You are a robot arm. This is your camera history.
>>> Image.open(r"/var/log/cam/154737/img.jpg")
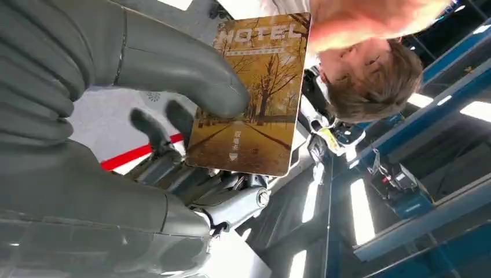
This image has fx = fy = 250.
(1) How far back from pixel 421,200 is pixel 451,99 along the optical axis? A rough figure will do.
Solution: about 1.3 m
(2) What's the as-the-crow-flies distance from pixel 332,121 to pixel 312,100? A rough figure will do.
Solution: about 0.2 m
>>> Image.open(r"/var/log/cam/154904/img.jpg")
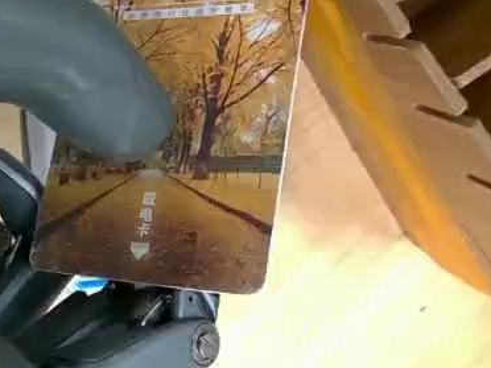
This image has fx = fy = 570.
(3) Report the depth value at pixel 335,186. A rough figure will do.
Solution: about 0.3 m
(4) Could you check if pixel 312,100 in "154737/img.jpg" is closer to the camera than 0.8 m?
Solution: no
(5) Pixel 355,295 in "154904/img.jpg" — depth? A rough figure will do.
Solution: about 0.3 m
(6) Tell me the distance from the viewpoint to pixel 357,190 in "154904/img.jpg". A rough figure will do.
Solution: about 0.3 m
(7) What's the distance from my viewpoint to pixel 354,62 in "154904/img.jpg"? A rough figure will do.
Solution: about 0.2 m
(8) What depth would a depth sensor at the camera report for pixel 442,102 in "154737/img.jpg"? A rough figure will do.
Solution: about 3.1 m
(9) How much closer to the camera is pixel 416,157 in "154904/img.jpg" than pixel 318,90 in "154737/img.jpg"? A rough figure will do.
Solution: 1.7 m
